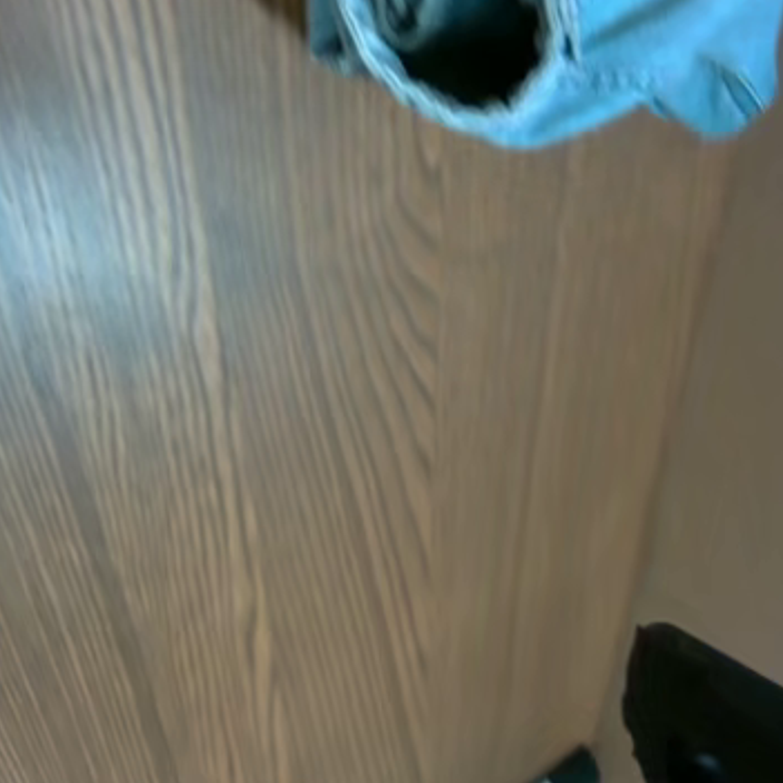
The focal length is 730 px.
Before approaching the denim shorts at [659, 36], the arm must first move 14.3 cm right and 7.4 cm up.
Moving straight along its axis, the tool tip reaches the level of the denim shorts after 26.1 cm.
